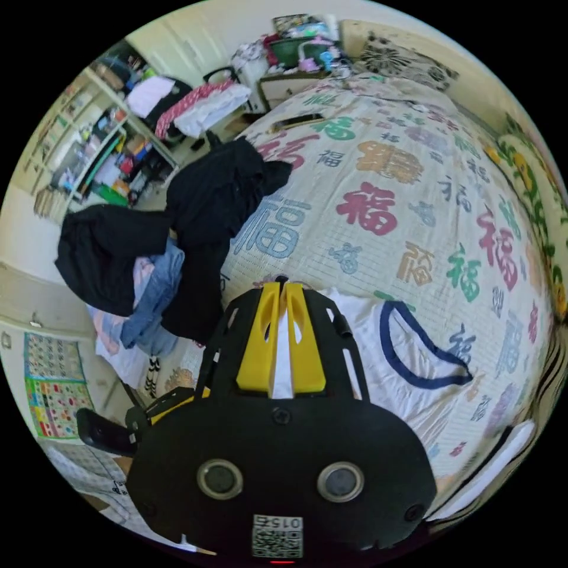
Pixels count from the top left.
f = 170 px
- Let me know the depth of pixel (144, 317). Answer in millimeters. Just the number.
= 257
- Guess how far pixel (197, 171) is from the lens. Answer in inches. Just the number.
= 12.0
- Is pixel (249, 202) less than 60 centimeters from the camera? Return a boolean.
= True
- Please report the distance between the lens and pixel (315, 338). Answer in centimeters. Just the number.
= 7.6
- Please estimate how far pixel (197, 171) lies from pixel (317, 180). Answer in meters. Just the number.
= 0.279
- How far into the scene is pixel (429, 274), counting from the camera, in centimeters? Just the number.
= 22.6
